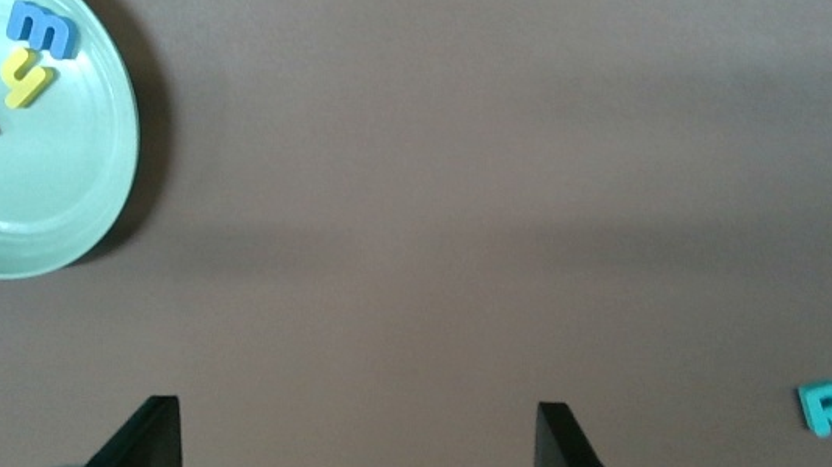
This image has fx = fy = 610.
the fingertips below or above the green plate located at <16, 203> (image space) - below
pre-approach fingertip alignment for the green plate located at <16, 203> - 233 mm left, then 43 mm up
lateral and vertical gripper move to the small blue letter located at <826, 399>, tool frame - 279 mm right, then 80 mm down
